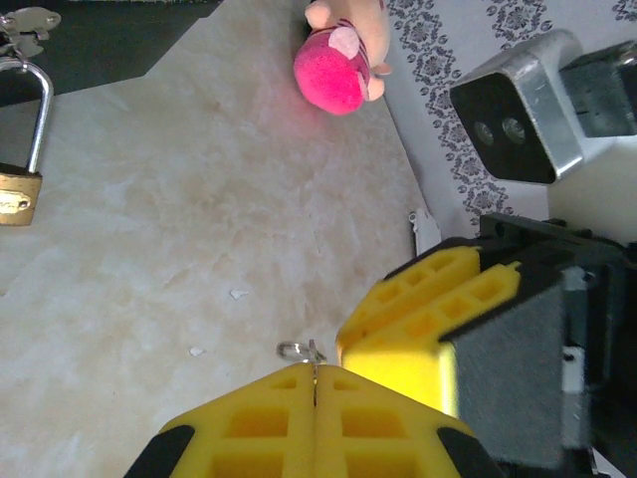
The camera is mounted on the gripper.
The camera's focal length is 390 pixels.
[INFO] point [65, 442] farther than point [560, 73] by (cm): 6.8
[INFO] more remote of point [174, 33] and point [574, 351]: point [174, 33]
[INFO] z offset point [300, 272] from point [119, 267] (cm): 12.1
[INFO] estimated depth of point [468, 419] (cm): 10.9
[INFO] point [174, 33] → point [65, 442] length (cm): 22.2
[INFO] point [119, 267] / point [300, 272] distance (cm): 15.6
